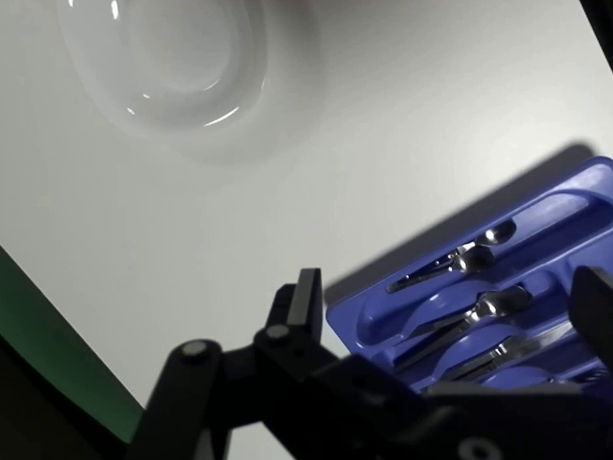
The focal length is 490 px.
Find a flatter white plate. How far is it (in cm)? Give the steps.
Pixel: (164, 47)
Edges: (75, 67), (263, 67)
Span in the image = 263 - 75 = 188 px
True span: about 19.6 cm
Depth = focal length * true span / span in the image = 490 * 19.6 / 188 = 51.1 cm
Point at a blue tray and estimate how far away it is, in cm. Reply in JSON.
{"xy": [583, 227], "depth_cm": 48.1}
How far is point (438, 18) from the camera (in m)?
0.458
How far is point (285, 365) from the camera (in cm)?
10.5
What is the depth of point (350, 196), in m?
0.533
